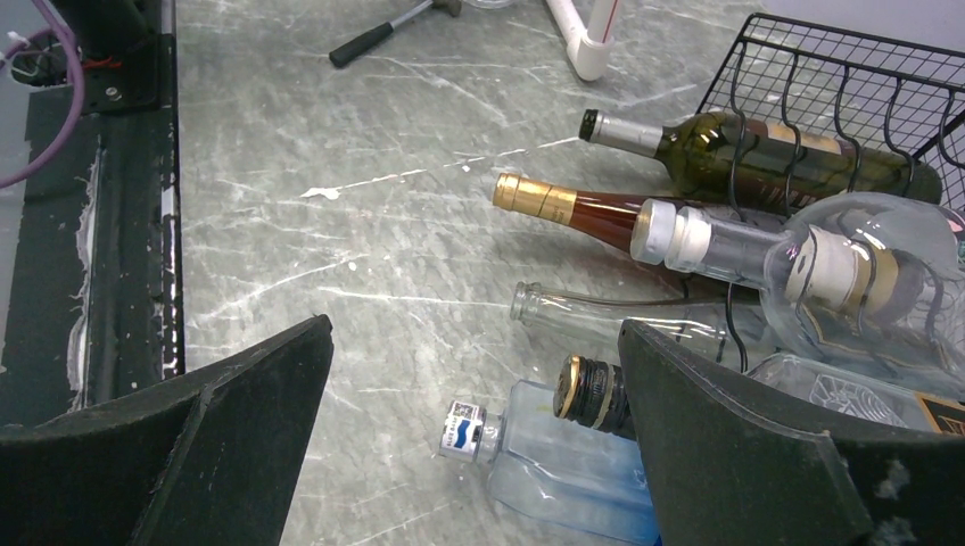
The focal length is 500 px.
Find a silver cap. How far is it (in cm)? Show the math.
Pixel: (651, 239)
Endpoints: (646, 262), (661, 202)
Size in the image = √((661 - 646)² + (262 - 202)²) = 62 px
Real size ≈ 3.1 cm
Depth = focal length × real size / size in the image = 500 × 3.1 / 62 = 25.0 cm
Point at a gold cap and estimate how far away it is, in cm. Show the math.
Pixel: (527, 196)
Endpoints: (495, 188), (573, 208)
Size in the image = √((573 - 495)² + (208 - 188)²) = 81 px
Real size ≈ 6.2 cm
Depth = focal length × real size / size in the image = 500 × 6.2 / 81 = 38.3 cm
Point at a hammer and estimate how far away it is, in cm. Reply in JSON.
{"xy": [366, 40], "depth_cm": 53.5}
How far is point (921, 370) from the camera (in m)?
0.22
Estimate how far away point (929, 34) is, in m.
0.47
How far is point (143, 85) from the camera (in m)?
0.48
